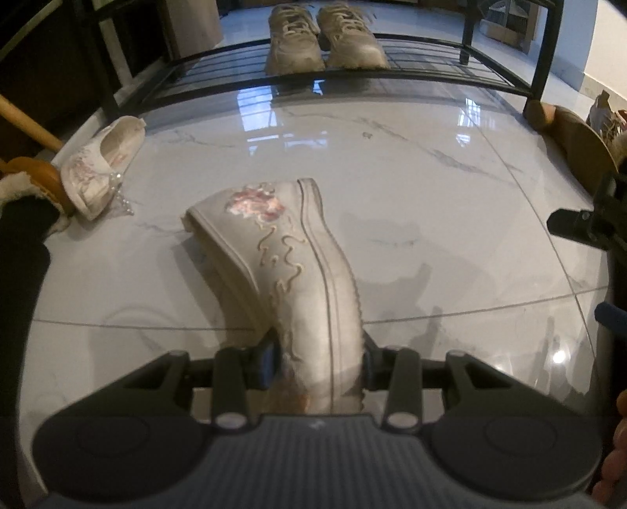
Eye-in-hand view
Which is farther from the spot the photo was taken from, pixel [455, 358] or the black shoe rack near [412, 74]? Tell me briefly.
The black shoe rack near [412, 74] is farther.
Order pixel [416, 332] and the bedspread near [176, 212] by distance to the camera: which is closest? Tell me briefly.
I can't spot any bedspread.
